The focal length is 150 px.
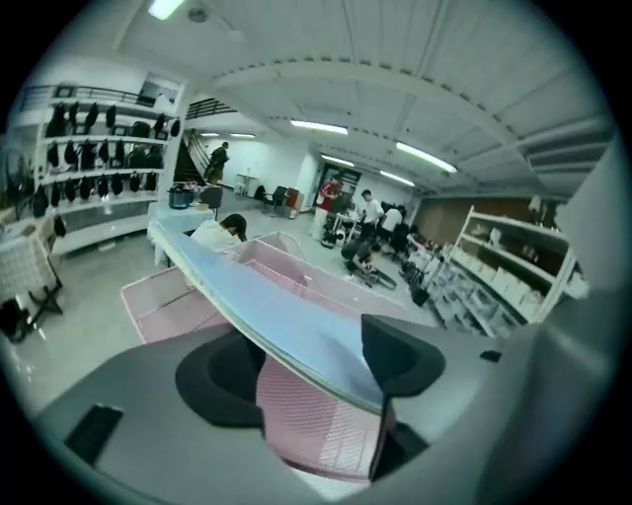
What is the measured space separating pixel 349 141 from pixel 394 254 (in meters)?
3.663

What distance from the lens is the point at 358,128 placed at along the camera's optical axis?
2.776 metres

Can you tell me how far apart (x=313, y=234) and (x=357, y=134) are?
2.767 m

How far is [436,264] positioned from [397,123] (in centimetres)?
297.2

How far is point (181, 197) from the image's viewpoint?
4.206ft

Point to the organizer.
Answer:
[162, 305]

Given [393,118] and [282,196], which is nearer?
[393,118]

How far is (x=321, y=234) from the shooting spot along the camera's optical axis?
3.784 metres

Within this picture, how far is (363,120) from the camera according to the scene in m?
2.380

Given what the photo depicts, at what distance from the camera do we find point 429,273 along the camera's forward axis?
2.760 metres

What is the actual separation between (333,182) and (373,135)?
4.909 feet

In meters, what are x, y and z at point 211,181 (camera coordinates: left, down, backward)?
(2.955, -1.902, -3.629)

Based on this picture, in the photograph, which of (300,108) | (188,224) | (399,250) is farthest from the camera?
(399,250)

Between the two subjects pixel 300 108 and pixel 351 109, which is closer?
pixel 351 109

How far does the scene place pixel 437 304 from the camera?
192.8 centimetres

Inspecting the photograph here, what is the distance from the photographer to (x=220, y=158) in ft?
11.191

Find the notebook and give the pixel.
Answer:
(266, 322)

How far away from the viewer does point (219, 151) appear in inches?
131.00

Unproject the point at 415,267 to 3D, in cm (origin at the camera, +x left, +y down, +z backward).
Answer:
(-219.4, 43.9, -288.7)
